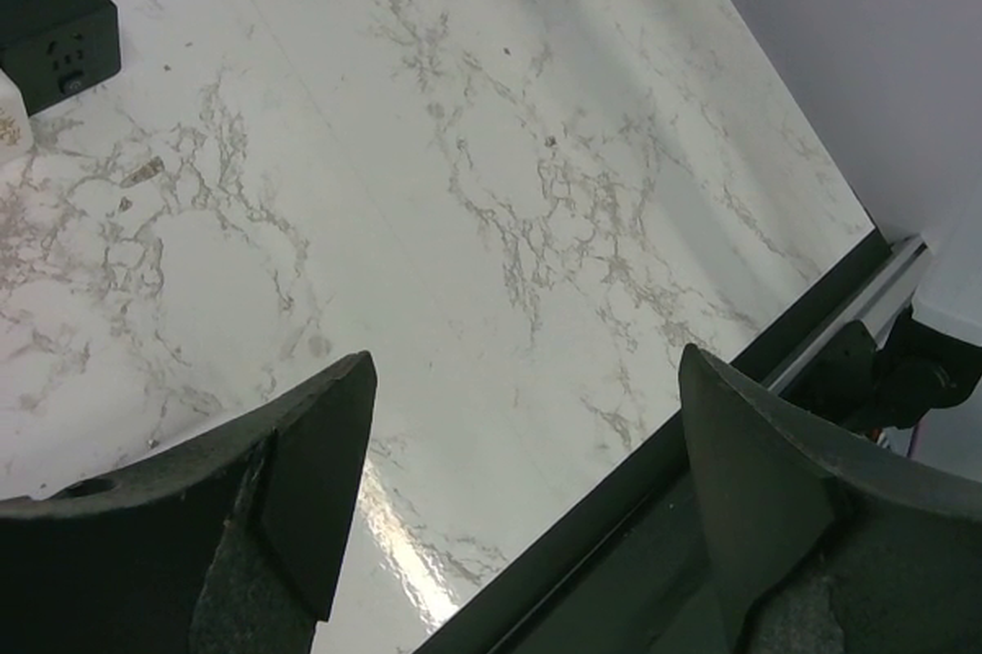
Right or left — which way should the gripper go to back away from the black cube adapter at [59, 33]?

right

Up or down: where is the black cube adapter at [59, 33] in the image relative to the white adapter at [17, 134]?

up

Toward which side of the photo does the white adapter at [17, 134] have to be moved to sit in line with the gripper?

right

